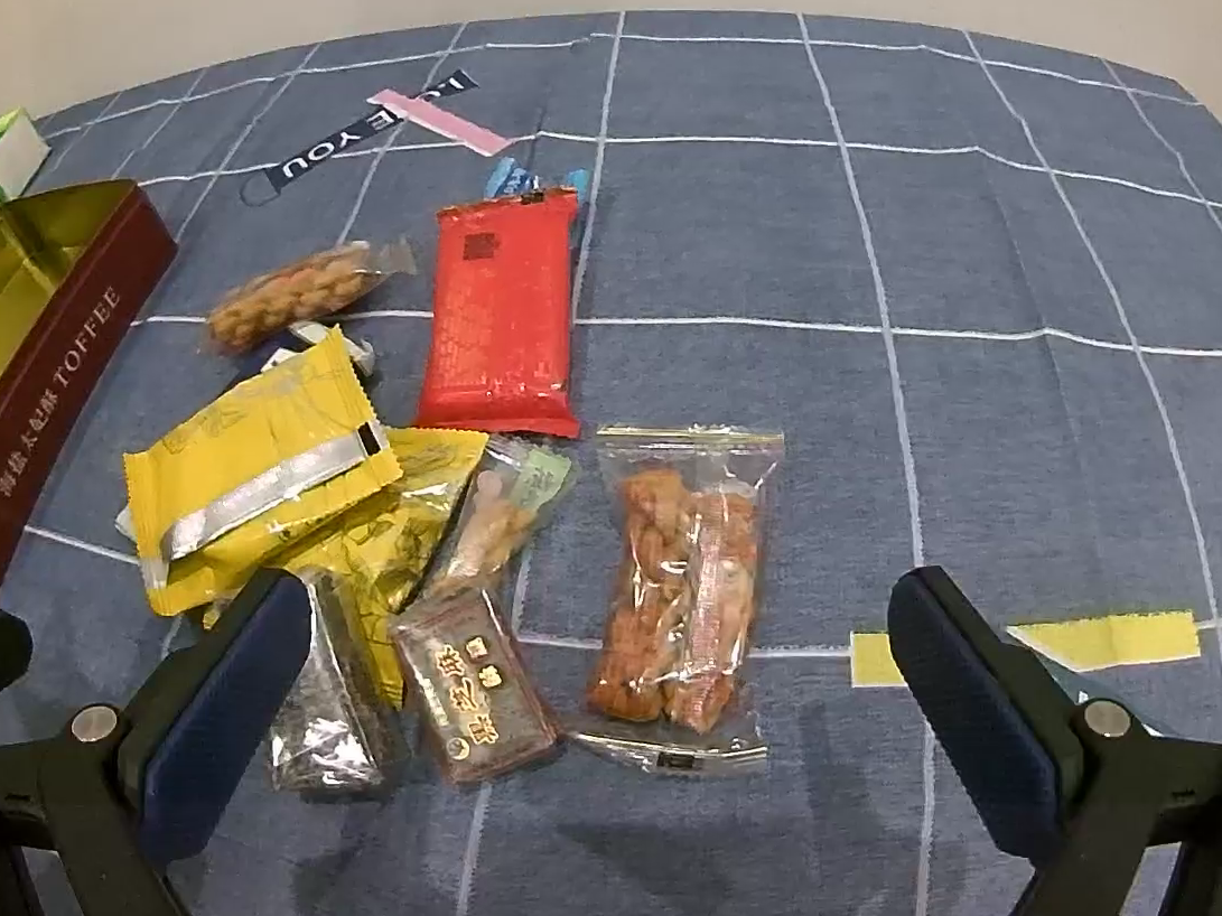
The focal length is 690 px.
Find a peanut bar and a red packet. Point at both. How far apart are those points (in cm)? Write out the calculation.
Peanut bar: at (297, 296), depth: about 26.4 cm
Red packet: at (506, 317), depth: about 25.2 cm
Gap in the image plane: about 9.1 cm
Depth gap = 26.4 - 25.2 = 1.2 cm
Distance = sqrt(gap in the image plane^2 + depth gap^2) = sqrt(9.1^2 + 1.2^2) = 9.2 cm
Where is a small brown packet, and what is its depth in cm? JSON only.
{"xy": [476, 693], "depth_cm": 16.3}
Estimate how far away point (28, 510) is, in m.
0.234
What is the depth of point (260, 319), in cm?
26.1
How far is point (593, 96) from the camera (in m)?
0.370
